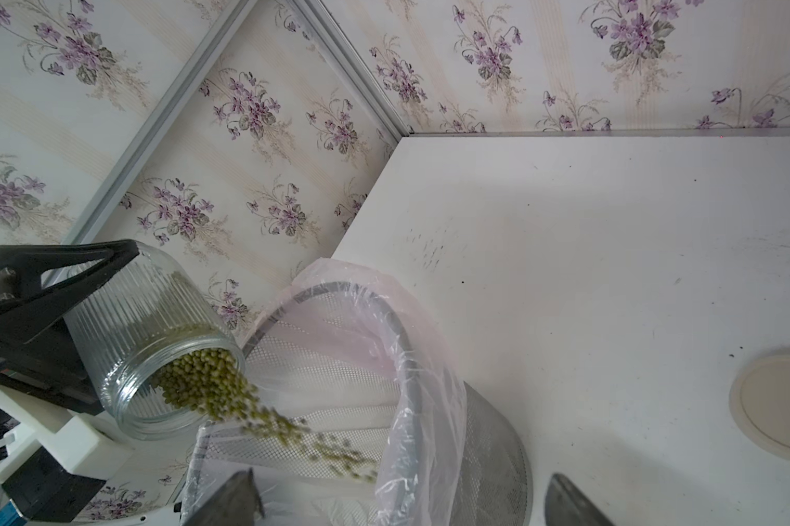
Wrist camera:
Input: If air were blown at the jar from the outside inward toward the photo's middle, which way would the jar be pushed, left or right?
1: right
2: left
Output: 1
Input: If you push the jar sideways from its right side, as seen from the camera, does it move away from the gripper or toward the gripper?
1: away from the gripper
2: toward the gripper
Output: 1
